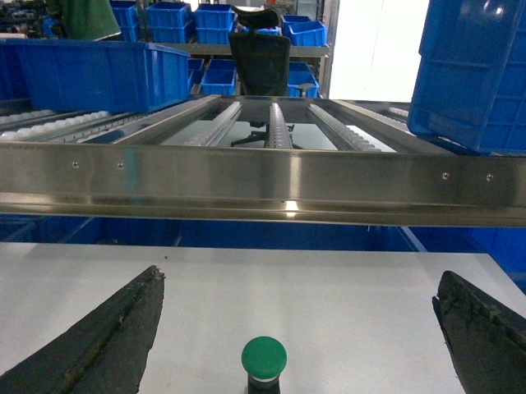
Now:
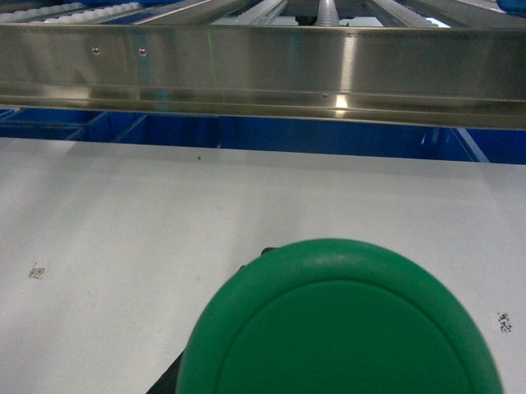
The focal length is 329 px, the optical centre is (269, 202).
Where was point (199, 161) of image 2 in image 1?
[166, 260]
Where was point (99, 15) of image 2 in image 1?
[70, 123]
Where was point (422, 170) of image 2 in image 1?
[370, 261]
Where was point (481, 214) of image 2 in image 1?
[424, 300]
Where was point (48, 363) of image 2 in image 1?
out of view
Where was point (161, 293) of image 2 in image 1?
out of view
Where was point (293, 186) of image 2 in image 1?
[258, 282]
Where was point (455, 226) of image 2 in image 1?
[404, 312]
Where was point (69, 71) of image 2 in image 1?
[46, 181]
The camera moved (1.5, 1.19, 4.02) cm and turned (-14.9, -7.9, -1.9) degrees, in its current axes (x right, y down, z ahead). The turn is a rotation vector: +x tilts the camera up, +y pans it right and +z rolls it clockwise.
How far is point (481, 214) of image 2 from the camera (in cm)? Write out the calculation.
In image 1: (424, 300)
Lens distortion: small
Without the rotation = (424, 300) rotated by (14.9, 7.9, 1.9) degrees = (473, 221)
Disparity in x = 473 - 481 = -8 px, too small to triangulate
Depth by eye ≈ 38.5 cm
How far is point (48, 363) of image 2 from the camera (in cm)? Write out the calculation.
In image 1: out of view, so can't triangulate
Depth by eye ≈ 27.9 cm
